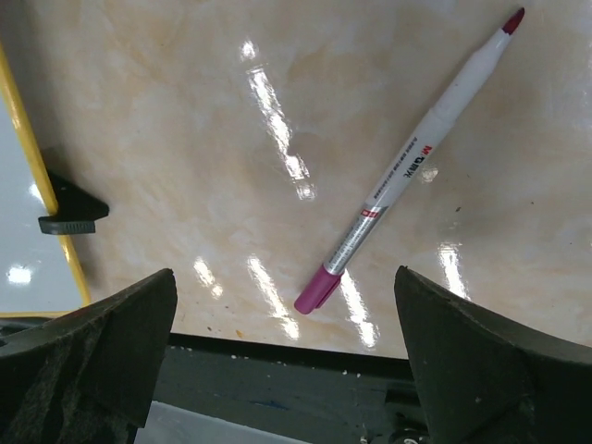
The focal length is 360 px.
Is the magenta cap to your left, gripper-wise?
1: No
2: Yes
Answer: 1
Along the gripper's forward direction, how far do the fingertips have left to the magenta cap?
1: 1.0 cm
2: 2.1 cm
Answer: 2
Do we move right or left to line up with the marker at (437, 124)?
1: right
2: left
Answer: 1
